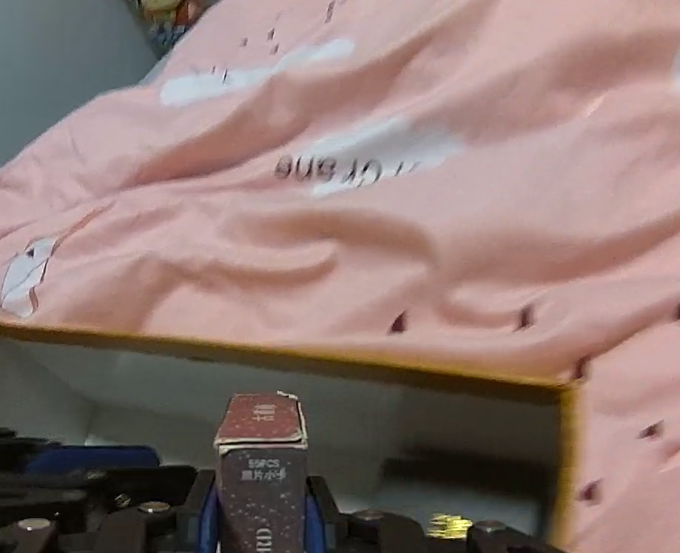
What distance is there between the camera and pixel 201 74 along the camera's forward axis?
1.834ft

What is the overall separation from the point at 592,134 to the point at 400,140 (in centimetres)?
14.0

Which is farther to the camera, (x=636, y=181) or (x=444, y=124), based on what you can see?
(x=444, y=124)

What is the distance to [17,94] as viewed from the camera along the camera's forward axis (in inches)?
52.87

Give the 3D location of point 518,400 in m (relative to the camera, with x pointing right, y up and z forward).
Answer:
(0.057, -0.037, 0.165)

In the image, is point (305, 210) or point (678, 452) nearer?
point (678, 452)

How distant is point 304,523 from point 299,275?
254mm

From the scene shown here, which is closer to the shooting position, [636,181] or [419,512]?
[419,512]

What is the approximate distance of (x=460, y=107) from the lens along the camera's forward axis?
1.260 ft

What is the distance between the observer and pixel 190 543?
8.6 centimetres

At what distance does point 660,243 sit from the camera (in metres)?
0.284

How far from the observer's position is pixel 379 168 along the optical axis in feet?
1.336

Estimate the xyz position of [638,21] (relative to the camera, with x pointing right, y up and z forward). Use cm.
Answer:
(23.7, 20.5, 35.6)

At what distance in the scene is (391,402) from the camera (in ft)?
0.643

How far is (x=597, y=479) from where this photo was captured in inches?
9.00

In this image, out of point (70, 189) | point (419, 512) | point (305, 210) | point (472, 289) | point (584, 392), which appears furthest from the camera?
point (70, 189)

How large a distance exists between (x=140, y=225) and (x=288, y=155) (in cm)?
12.8

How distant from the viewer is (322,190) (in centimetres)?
41.3

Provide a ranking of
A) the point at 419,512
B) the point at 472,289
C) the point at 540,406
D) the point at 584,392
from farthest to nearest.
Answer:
1. the point at 472,289
2. the point at 584,392
3. the point at 419,512
4. the point at 540,406

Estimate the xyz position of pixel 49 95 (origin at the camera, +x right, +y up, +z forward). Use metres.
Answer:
(-0.842, 0.577, 1.445)

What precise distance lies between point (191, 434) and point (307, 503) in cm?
21.4

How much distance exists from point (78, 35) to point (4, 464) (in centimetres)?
173.6

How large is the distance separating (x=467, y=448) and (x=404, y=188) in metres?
0.172
